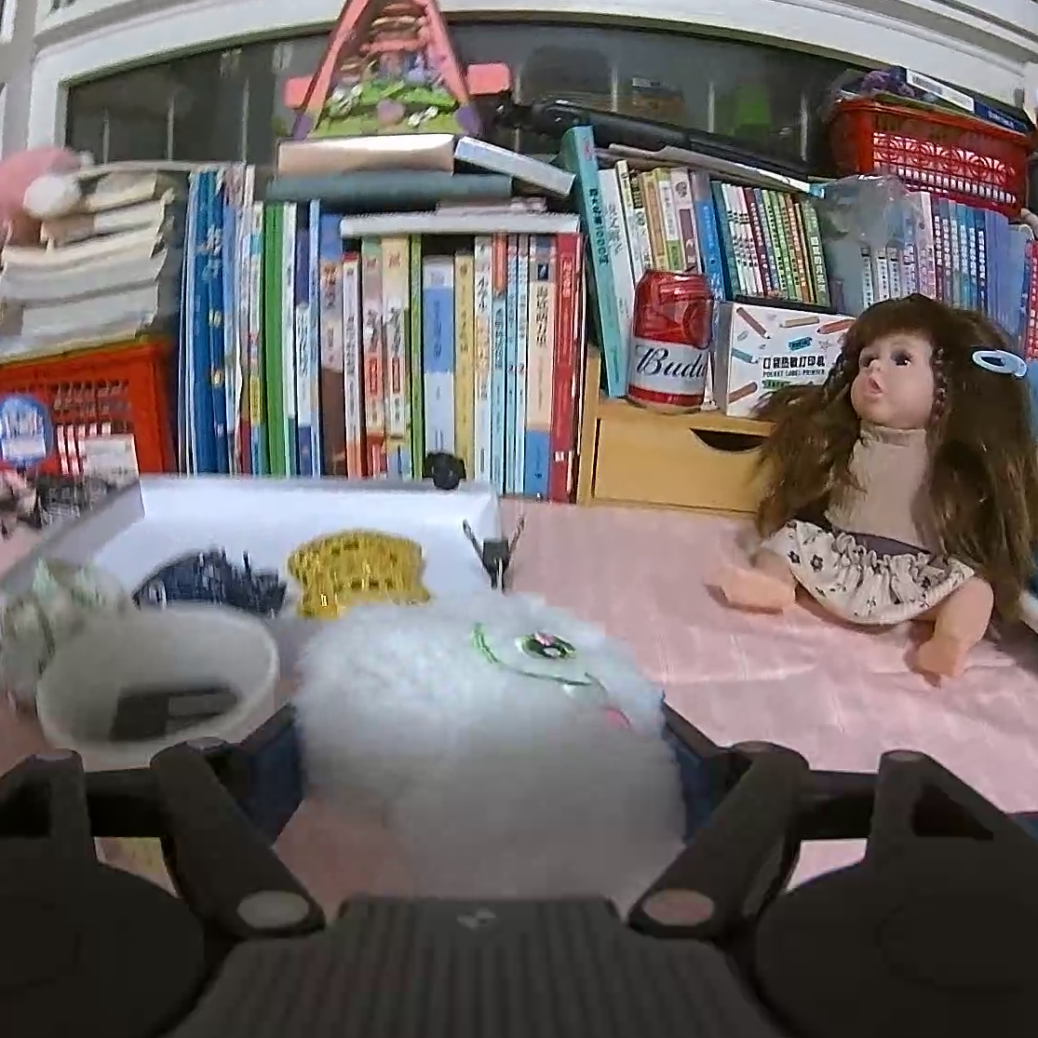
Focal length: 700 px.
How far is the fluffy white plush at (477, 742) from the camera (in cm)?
12.0
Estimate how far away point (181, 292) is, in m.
0.552
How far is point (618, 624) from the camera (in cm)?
40.2
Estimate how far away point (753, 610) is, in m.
0.413
